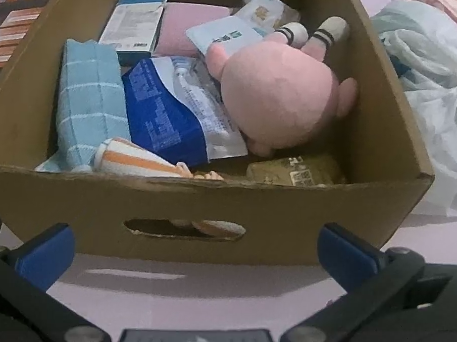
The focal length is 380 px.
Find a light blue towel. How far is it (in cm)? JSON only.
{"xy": [92, 114], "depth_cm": 30.1}
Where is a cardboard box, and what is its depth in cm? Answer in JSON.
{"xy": [378, 148], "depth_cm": 23.5}
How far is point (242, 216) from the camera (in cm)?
21.3
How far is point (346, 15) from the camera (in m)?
0.309
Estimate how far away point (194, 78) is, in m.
0.337
